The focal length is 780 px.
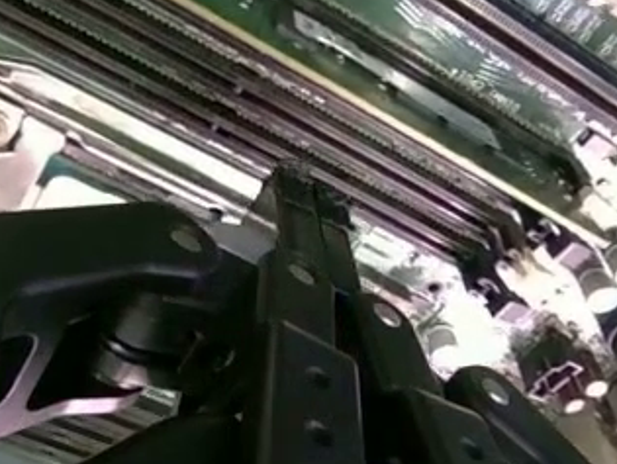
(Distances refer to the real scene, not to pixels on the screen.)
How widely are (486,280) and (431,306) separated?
0.085 ft

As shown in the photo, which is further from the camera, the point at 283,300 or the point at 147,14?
the point at 147,14

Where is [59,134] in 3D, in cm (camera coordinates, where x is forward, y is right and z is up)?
(16.3, -5.3, 2.1)

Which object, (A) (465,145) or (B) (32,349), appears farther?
(A) (465,145)

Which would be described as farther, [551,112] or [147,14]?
[551,112]

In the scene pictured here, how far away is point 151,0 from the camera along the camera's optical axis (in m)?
0.151

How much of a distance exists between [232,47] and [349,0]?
0.025 m

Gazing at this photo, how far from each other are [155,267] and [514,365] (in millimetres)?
146

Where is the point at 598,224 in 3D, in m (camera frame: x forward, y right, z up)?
(0.164, 0.059, 0.001)

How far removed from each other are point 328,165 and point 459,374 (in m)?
0.072

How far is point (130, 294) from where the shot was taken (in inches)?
3.98

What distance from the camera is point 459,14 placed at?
5.91 inches

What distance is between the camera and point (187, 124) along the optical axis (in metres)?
0.166

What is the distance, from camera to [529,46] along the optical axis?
0.506 feet

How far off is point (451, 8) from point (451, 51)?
0.017 m

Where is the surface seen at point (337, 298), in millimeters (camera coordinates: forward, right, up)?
(123, 4, -11)

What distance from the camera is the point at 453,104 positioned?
159mm

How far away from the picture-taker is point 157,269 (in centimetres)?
10.2

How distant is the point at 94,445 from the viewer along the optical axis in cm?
22.6

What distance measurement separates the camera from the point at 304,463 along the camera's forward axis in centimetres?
7.6

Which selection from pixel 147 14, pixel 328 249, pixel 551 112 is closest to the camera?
pixel 328 249

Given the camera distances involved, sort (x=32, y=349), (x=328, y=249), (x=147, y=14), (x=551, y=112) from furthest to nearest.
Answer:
(x=551, y=112), (x=147, y=14), (x=328, y=249), (x=32, y=349)

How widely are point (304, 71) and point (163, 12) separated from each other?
0.041 meters
